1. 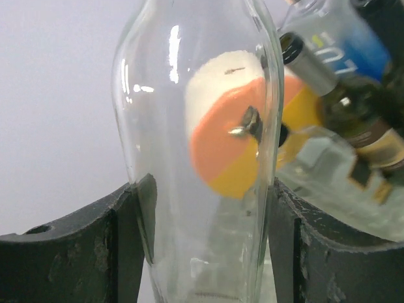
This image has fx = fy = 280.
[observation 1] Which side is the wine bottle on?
right

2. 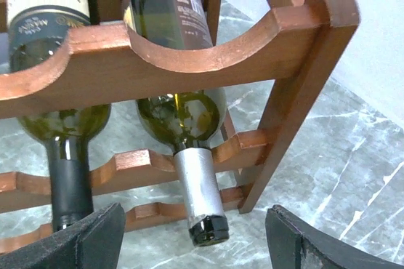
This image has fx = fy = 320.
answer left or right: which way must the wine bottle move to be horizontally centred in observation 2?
right

